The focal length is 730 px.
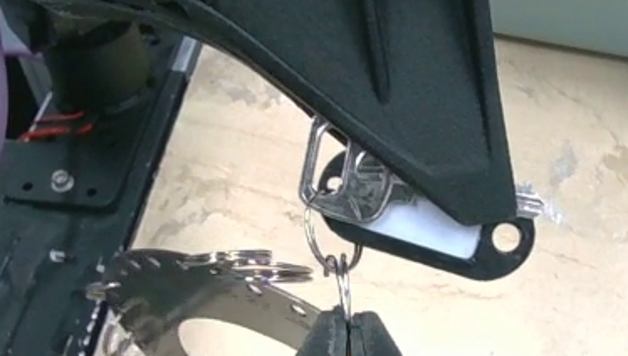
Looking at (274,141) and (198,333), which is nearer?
(198,333)

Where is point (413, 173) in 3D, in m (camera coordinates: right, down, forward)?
(0.021, -0.001, 0.150)

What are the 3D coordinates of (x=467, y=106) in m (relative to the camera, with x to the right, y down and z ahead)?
(0.032, -0.015, 0.149)

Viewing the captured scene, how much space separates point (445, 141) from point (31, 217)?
357mm

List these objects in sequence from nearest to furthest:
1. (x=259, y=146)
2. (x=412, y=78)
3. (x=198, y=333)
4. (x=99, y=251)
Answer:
(x=412, y=78), (x=198, y=333), (x=99, y=251), (x=259, y=146)

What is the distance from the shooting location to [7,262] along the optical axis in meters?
0.42

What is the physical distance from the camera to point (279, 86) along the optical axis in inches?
6.11

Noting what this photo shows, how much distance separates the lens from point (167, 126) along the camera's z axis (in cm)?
49.6

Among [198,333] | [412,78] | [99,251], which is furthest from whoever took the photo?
[99,251]

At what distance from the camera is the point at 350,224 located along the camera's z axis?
0.526ft

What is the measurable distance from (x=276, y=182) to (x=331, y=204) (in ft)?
1.00

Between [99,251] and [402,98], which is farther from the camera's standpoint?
[99,251]

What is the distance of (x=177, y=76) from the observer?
1.722ft

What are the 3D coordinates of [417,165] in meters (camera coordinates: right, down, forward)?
(0.022, -0.003, 0.150)

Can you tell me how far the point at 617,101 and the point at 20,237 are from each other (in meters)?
0.40

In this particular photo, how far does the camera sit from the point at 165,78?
51.7 centimetres

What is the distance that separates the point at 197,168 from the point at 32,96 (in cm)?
12.0

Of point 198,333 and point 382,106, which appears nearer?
point 382,106

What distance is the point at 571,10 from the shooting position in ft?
1.63

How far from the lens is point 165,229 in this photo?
443mm

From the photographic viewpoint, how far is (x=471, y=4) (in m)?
0.14

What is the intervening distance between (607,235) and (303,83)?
1.095 ft

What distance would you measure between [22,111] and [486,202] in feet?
1.33
